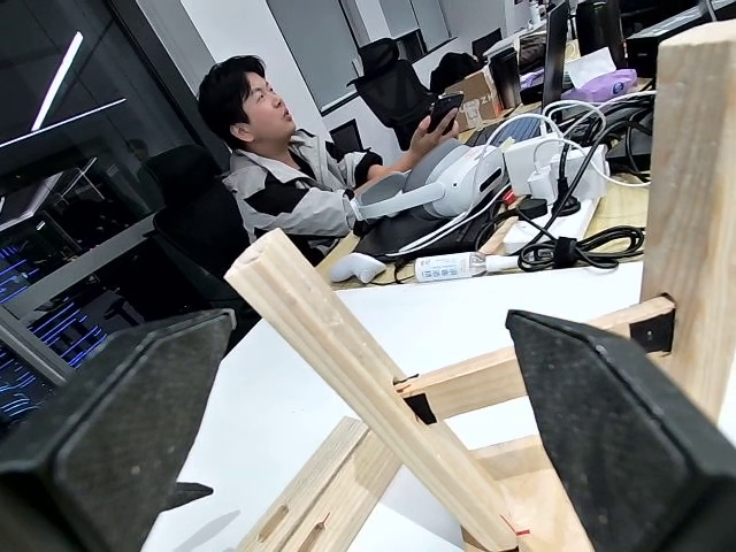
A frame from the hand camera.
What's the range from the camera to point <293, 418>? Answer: 16.0 inches.
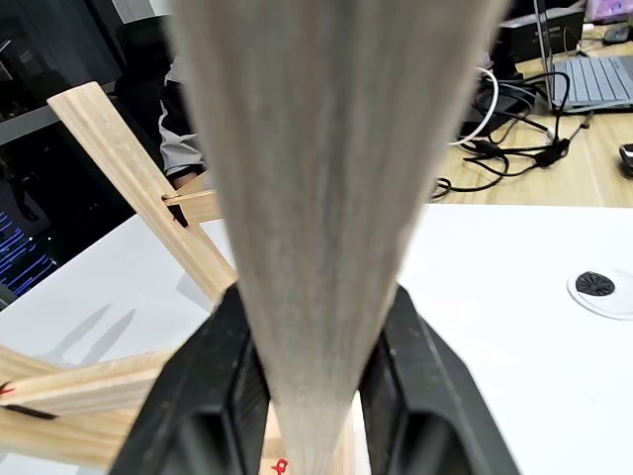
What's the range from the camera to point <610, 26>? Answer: 36.4 inches.
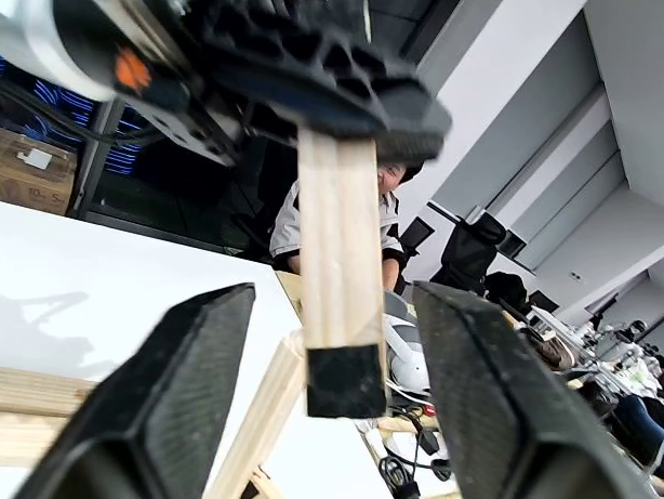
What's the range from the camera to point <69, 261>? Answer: 17.4 inches.
